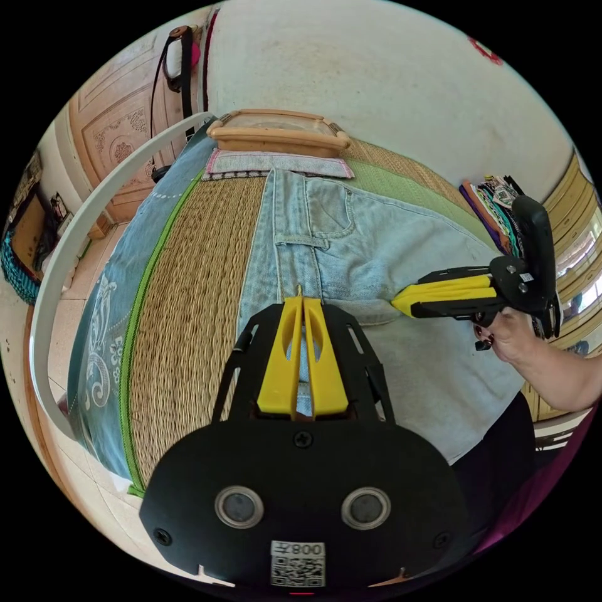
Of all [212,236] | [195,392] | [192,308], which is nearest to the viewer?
[195,392]

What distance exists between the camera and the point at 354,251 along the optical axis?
0.336 m

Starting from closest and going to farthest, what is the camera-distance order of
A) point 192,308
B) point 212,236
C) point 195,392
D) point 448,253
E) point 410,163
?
point 195,392 < point 192,308 < point 212,236 < point 448,253 < point 410,163

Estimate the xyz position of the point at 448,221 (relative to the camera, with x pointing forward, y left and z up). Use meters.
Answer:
(0.548, -0.612, 0.364)

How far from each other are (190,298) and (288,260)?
18.3 cm

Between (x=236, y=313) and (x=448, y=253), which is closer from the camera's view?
(x=236, y=313)

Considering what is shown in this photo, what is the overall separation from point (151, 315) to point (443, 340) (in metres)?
0.562

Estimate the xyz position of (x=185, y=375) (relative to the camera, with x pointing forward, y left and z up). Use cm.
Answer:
(21.5, 17.6, -10.2)

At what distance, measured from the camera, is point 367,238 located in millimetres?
365

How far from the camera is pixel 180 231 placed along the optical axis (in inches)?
11.92

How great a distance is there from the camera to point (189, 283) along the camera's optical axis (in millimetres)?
269

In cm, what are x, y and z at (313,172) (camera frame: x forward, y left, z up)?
(44.3, -2.7, 40.6)

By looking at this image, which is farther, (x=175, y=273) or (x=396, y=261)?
(x=396, y=261)

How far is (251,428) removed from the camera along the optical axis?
51 mm

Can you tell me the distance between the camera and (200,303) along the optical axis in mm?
261

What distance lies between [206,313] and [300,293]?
0.155 metres

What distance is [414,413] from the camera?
0.237 meters

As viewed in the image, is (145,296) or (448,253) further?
(448,253)

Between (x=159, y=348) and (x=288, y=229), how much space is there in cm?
31.3

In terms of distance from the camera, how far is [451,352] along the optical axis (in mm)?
303

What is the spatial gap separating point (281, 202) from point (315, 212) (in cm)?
7.7

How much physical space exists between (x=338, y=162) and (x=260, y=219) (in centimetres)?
39.6

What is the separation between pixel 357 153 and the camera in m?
0.622
